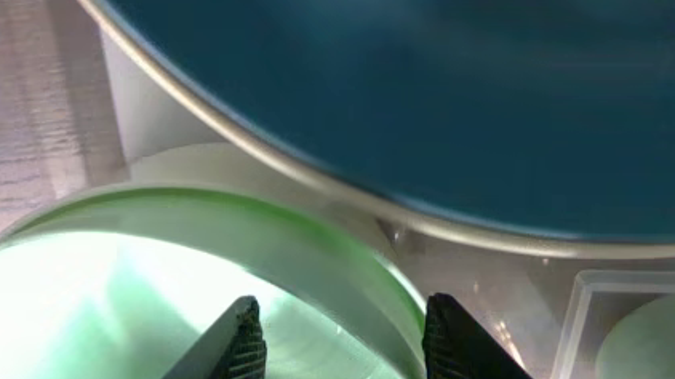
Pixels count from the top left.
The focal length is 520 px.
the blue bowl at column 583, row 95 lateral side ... Right
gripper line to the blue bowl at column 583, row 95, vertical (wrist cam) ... 31 millimeters up
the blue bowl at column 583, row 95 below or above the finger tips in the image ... Above
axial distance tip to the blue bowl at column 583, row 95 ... 34 millimeters
